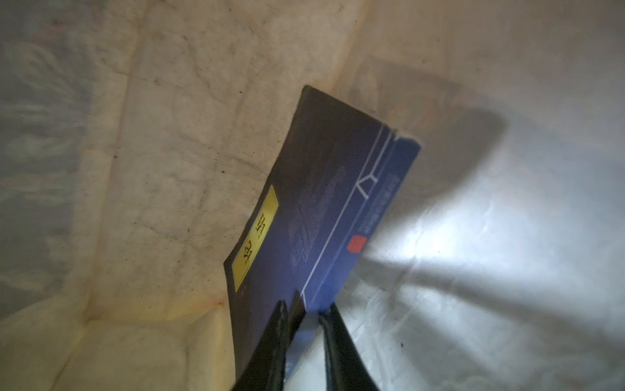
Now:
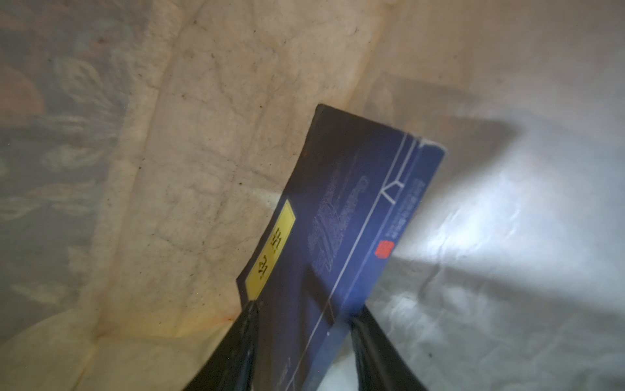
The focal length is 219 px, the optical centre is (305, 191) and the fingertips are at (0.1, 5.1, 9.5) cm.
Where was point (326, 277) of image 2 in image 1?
[302, 267]
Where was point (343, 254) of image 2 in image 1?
[318, 246]
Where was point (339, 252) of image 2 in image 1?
[315, 243]
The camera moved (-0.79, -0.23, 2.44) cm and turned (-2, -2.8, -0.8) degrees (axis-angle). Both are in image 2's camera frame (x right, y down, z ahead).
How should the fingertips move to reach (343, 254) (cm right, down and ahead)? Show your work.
Match in image 1: (318, 246)
Lens distortion: small
Without the rotation = (318, 246) rotated by (2, 2.8, 0.8) degrees = (328, 238)
Shift in y = 238 - 254 = -16 px
Pixels from centre = 238 - 191 = 47 px
Depth = (focal length * move down - pixels from centre * move ahead) / shift = (219 * (-0.23) - 47 * 2.44) / (-16) = (-50.37 - 114.68) / (-16) = -165.05 / (-16) = 10.3 cm
Right of the camera: about 1.8 cm
Down from the camera: about 2.8 cm
Offset = (right, down, depth) - fingertips = (1.8, 2.8, 10.3) - (0.1, 5.1, 9.5) = (1.7, -2.3, 0.8) cm
Is that point where the fingertips would close? no
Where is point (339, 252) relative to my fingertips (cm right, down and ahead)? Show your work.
Match in image 1: (315, 243)
Lens distortion: small
Without the rotation = (315, 243) rotated by (2, 2.8, 0.8) degrees = (325, 235)
Shift in y = 235 - 252 = -17 px
Pixels from centre = 235 - 191 = 44 px
Depth = (focal length * move down - pixels from centre * move ahead) / shift = (219 * (-0.23) - 44 * 2.44) / (-17) = (-50.37 - 107.36) / (-17) = -157.73 / (-17) = 9.3 cm
Right of the camera: about 1.4 cm
Down from the camera: about 2.4 cm
Offset = (right, down, depth) - fingertips = (1.4, 2.4, 9.3) - (0.1, 5.1, 9.5) = (1.3, -2.7, -0.2) cm
Is that point where the fingertips would close? no
